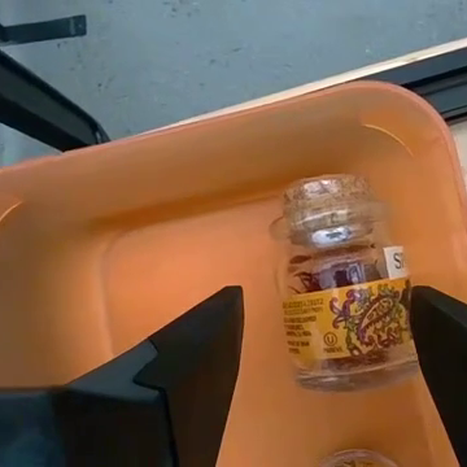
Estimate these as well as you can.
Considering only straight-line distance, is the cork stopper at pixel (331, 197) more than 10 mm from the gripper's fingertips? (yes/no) Yes.
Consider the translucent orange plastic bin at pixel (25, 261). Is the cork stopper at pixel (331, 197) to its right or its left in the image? Right.
